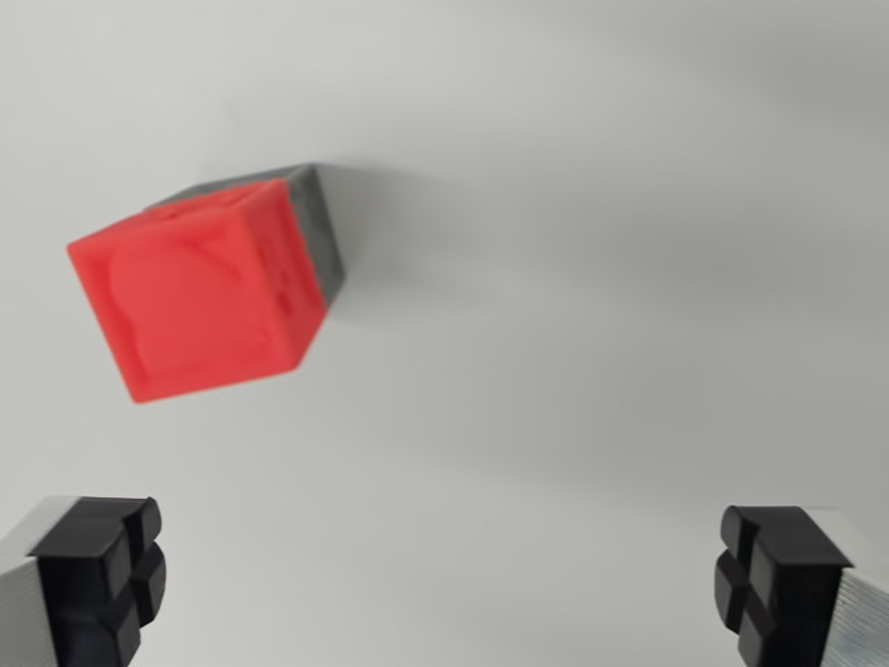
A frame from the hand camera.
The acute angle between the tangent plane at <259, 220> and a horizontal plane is 90 deg.
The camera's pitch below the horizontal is 70 deg.
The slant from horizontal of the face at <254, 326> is 3 deg.
